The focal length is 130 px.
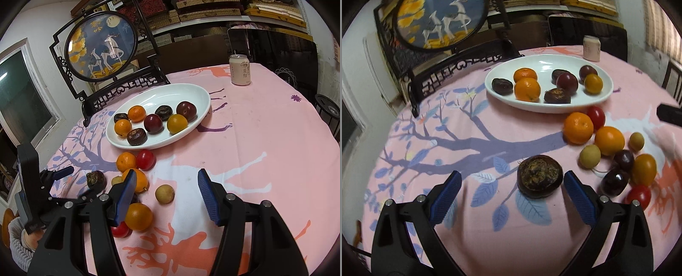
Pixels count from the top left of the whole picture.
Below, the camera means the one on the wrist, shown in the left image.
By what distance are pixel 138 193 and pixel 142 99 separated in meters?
0.286

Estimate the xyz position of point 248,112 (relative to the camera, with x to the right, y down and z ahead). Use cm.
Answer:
(16.4, -5.3, 22.9)

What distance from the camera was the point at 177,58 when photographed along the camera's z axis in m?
0.987

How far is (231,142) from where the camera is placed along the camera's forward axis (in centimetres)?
19.6

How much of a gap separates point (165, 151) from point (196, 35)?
1.156 metres

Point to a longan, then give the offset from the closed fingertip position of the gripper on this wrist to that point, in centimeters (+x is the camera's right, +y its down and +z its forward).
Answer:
(164, 194), offset (-0.6, 3.3, 2.5)

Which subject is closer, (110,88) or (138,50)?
(110,88)

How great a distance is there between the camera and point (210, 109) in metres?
0.276

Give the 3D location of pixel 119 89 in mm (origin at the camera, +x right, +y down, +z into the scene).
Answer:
(-203, -205, 490)

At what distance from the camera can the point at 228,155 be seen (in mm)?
181

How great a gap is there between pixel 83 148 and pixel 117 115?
0.156 metres

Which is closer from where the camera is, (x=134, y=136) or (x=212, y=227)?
(x=212, y=227)

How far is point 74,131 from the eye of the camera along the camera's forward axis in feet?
1.518

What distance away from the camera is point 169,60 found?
1024 mm

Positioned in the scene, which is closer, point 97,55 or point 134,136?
point 134,136

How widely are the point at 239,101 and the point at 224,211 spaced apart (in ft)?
0.903

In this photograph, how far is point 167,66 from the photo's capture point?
1061 millimetres

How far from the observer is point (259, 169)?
0.473 feet
